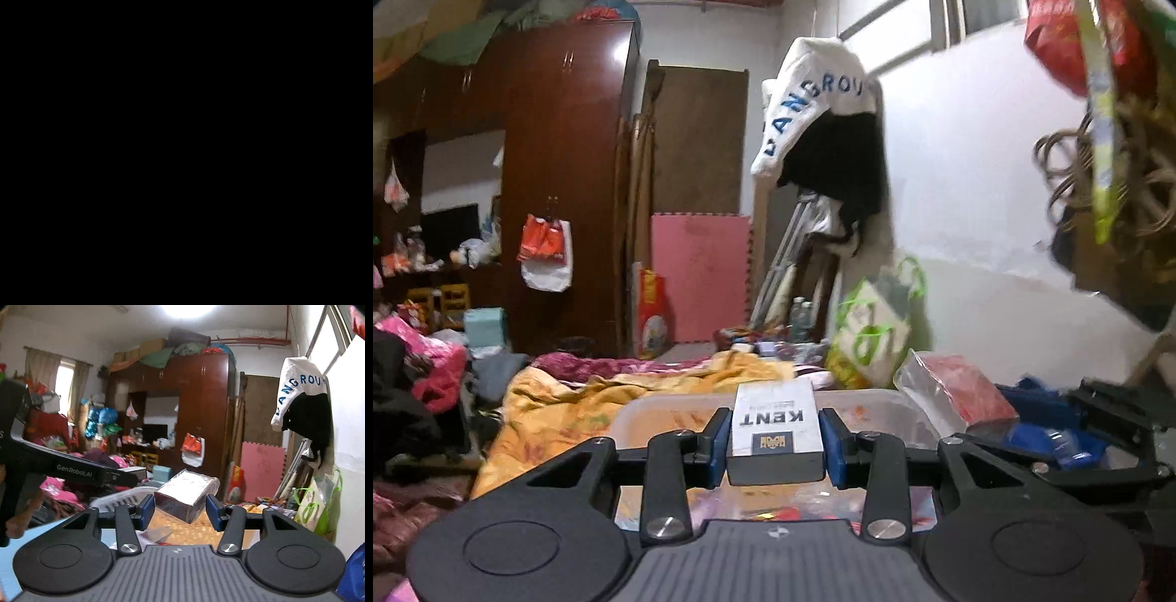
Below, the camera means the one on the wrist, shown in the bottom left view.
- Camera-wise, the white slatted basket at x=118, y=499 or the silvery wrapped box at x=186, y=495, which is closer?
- The silvery wrapped box, by the look of it.
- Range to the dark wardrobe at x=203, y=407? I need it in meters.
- Estimated at 2.445 m.
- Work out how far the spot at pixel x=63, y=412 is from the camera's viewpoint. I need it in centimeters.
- Its depth is about 295.4 cm.
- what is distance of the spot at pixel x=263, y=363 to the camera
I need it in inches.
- Depth: 94.7 in.
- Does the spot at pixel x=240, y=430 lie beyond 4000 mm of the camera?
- No.
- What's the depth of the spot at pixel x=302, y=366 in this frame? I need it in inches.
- Its depth is about 35.1 in.
